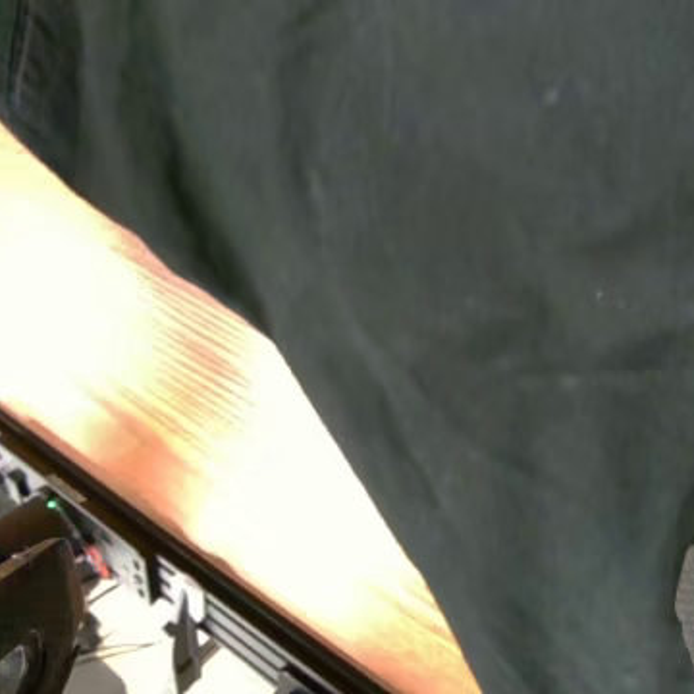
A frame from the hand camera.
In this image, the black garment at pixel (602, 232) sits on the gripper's right.
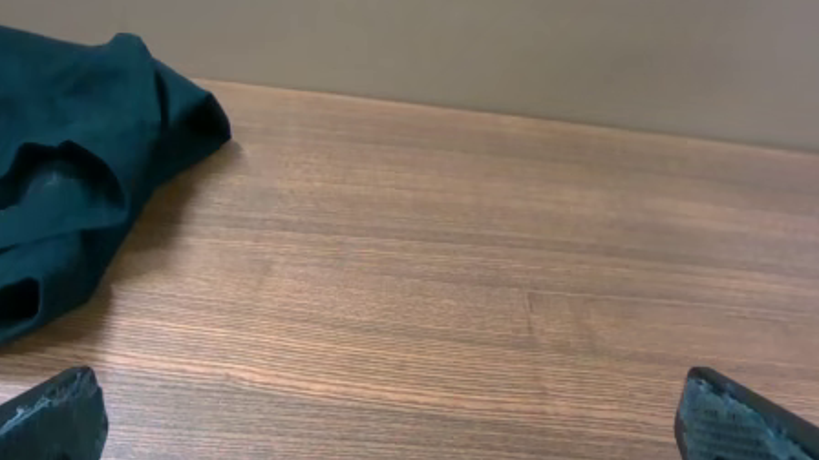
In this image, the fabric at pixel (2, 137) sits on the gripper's left.
